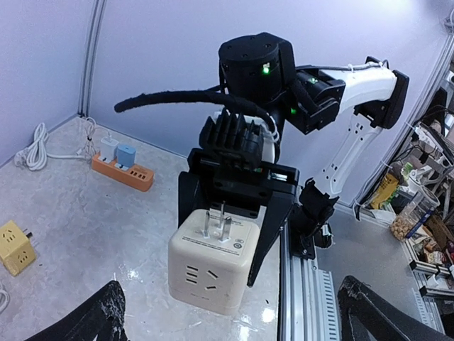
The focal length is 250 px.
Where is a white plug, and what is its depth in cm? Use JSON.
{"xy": [109, 145], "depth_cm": 54.6}
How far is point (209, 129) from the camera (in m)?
0.143
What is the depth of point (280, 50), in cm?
21.3
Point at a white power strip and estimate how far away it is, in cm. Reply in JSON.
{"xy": [210, 261], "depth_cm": 14.6}
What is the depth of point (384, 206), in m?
0.920
